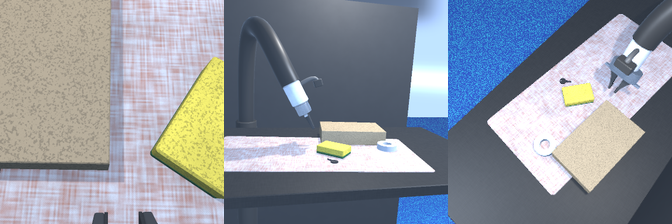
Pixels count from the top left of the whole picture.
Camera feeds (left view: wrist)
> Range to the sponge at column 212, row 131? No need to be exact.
19 cm.
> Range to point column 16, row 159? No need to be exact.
15 cm.
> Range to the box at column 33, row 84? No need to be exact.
17 cm.
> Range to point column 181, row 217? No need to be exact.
19 cm.
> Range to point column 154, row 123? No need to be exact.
21 cm.
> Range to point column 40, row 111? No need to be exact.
16 cm.
